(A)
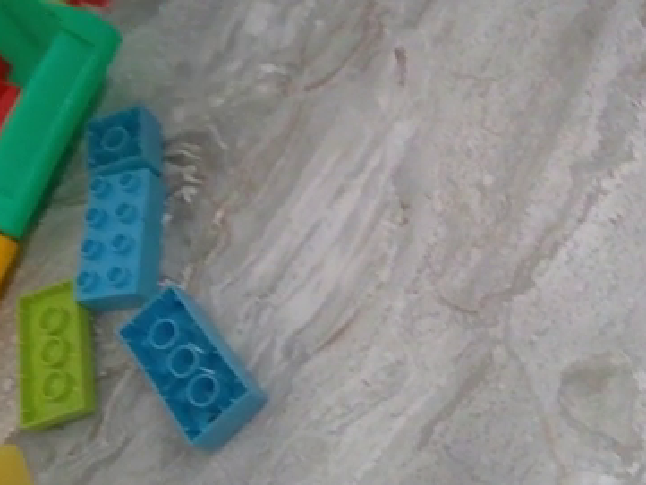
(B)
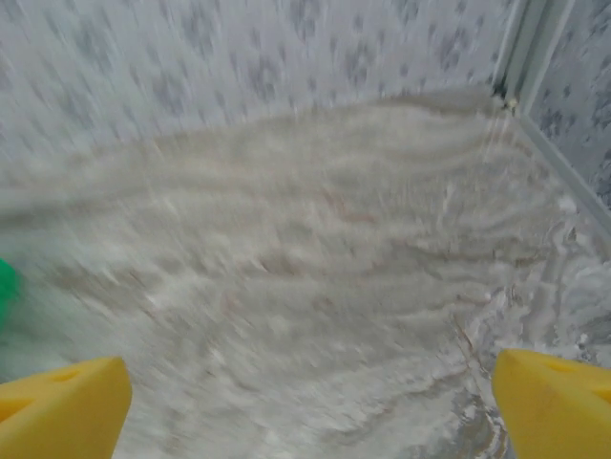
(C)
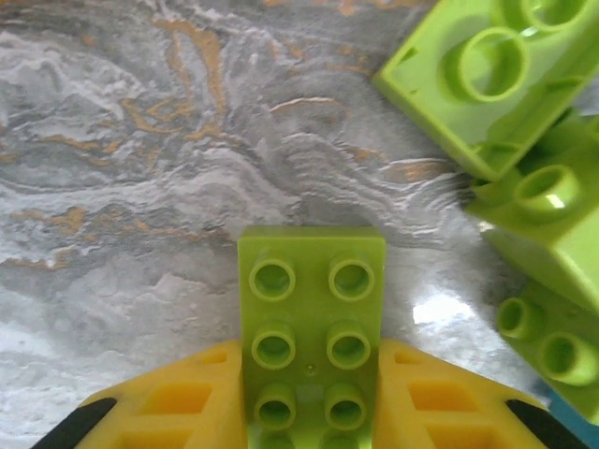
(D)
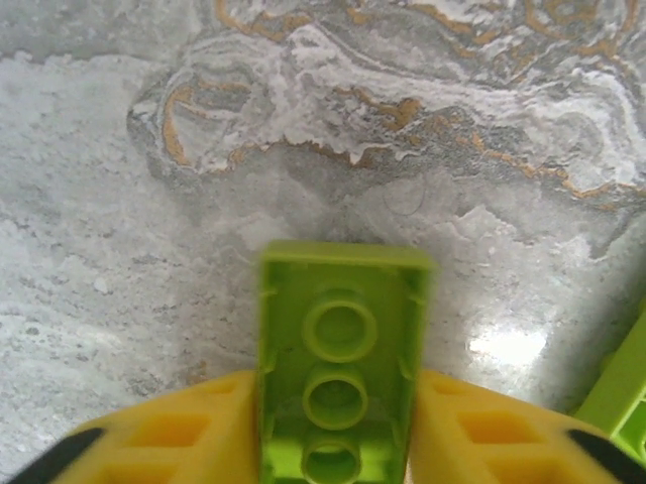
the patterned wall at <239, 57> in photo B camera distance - 426 mm.
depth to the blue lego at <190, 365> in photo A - 295 mm.
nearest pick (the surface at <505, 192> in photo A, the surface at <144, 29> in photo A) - The surface at <505, 192> in photo A.
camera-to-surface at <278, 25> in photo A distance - 377 mm.
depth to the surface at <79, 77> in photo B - 423 mm.
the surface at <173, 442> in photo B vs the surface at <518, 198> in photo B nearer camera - The surface at <173, 442> in photo B.
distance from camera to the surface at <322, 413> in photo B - 240 mm.
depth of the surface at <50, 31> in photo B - 384 mm.
